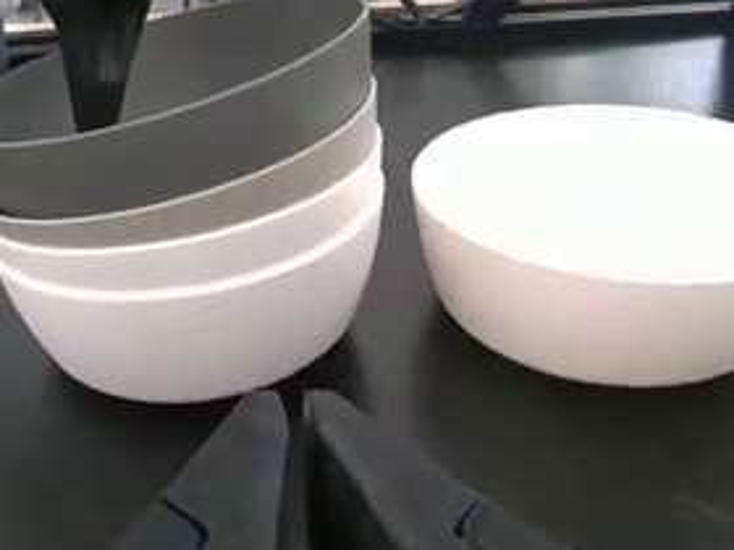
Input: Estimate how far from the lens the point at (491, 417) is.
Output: 31.7cm
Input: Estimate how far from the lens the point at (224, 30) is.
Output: 35.5cm
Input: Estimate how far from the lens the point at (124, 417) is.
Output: 31.1cm
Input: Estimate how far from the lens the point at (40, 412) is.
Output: 31.2cm
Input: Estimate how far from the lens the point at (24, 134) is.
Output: 32.3cm
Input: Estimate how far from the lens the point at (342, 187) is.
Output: 27.6cm
